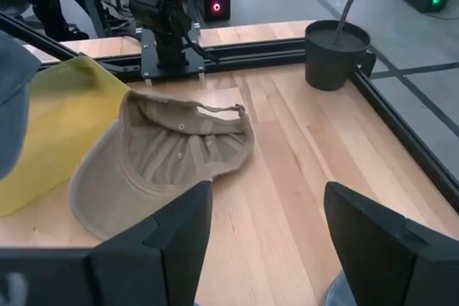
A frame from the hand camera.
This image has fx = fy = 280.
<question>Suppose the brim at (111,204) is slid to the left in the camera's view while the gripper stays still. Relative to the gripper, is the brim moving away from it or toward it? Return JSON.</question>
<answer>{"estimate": "away from it"}</answer>
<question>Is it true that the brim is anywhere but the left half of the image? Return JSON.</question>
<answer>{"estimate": "no"}</answer>
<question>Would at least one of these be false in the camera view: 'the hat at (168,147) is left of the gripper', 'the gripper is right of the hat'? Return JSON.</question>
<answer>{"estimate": "no"}</answer>
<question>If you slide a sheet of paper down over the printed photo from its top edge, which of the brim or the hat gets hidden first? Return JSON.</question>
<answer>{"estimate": "the hat"}</answer>
